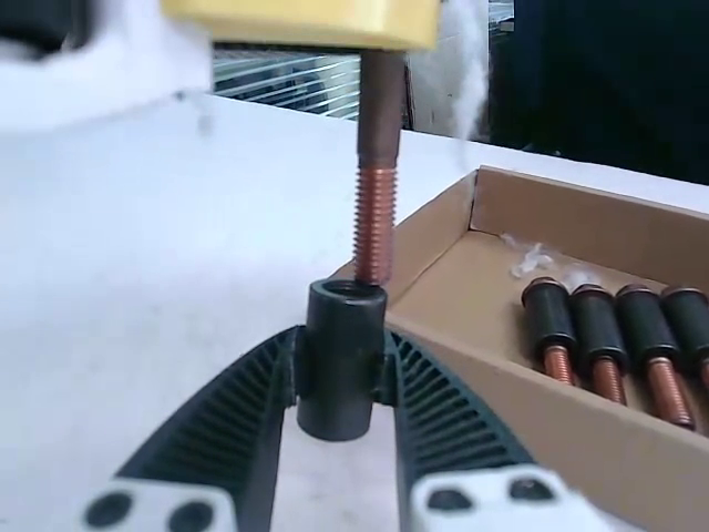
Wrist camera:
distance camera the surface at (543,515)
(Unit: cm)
7.0
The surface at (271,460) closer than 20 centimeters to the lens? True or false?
True.
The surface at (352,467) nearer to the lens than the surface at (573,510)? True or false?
False.
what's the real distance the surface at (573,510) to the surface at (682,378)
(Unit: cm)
16.0
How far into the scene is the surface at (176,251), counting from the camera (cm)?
29.9
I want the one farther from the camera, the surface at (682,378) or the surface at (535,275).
surface at (535,275)
